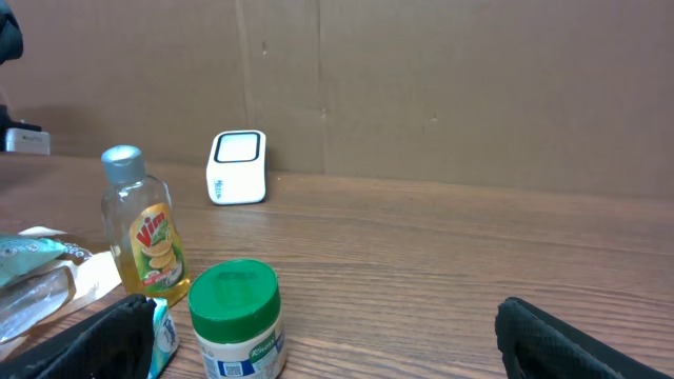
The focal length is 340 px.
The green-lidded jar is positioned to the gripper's left.
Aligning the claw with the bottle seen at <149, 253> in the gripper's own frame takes 17 cm left and 11 cm down.
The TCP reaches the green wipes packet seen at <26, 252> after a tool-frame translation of 30 cm left, 12 cm down and 20 cm forward.
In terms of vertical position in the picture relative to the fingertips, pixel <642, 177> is further up.
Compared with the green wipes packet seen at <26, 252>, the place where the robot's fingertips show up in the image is lower.
